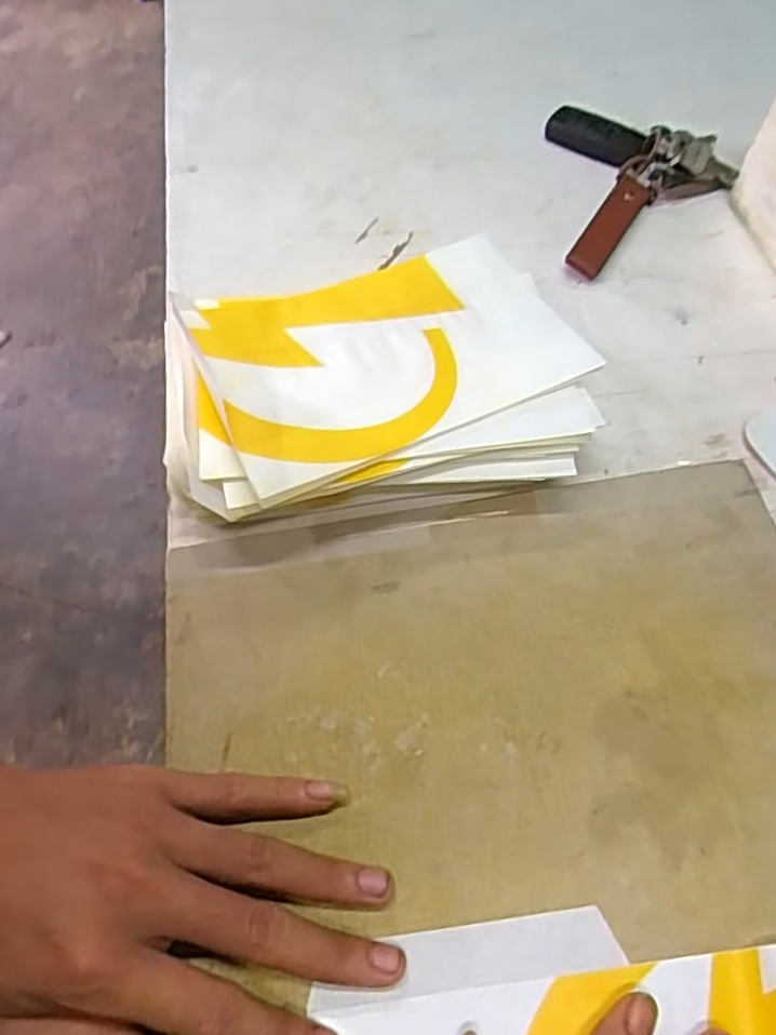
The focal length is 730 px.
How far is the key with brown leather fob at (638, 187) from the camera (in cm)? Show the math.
Edges: (544, 137), (715, 137)
Actual span ~ 10.4 cm
Span in the image = 715 - 544 = 171 px
Distance = focal length * actual span / span in the image = 730 * 10.4 / 171 = 44.4 cm
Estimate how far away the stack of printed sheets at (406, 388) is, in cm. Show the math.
Edges: (166, 449), (605, 362)
Actual span ~ 22.0 cm
Span in the image = sqrt((605 - 166)**2 + (449 - 362)**2) = 448 px
Distance = focal length * actual span / span in the image = 730 * 22.0 / 448 = 35.8 cm
